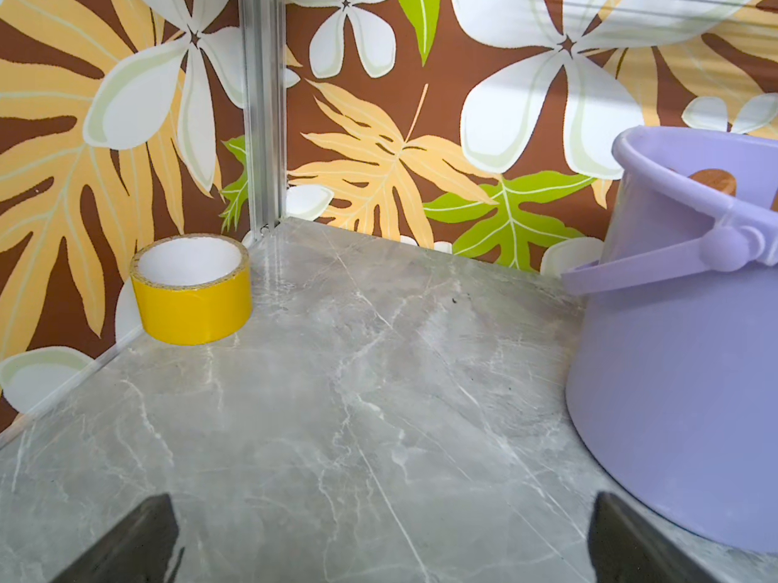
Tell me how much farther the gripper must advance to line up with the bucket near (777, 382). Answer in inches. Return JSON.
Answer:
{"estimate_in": 3.2}
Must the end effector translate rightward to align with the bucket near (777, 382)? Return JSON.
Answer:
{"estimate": true}
